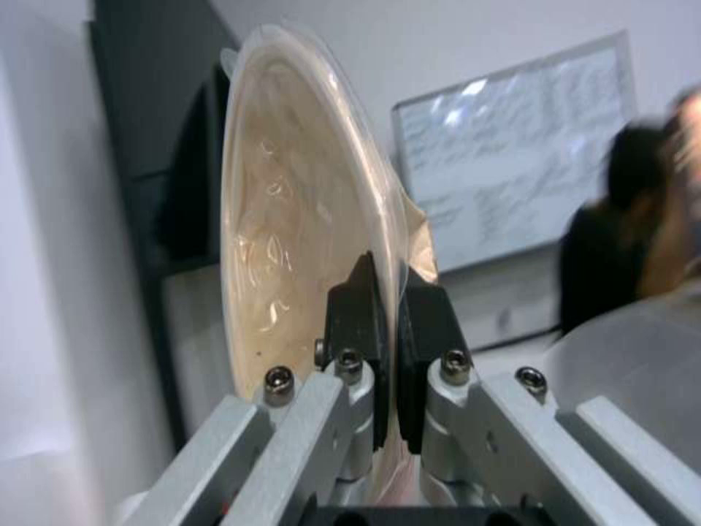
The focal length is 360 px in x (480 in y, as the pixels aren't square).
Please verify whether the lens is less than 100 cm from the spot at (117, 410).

Yes.

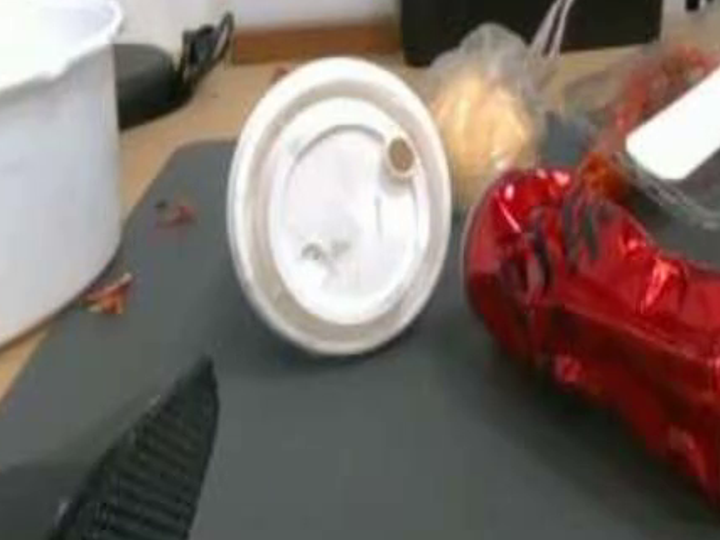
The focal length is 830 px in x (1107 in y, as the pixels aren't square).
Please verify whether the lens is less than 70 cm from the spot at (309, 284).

Yes.

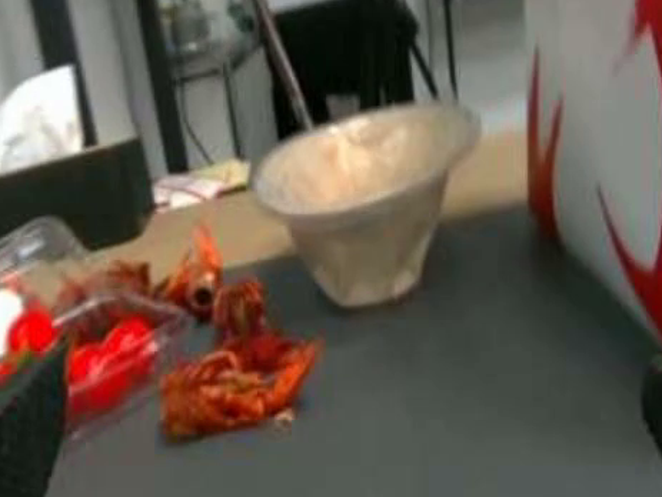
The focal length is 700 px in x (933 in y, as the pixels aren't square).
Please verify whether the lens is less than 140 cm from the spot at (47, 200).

Yes.

